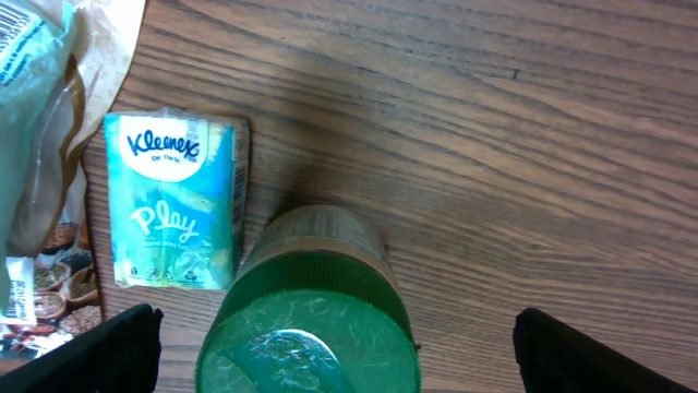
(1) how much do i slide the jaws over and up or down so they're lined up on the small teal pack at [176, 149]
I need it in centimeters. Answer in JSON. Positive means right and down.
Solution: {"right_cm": -7, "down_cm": -3}
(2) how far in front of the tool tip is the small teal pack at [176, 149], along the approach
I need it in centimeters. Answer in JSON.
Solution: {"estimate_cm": 6}
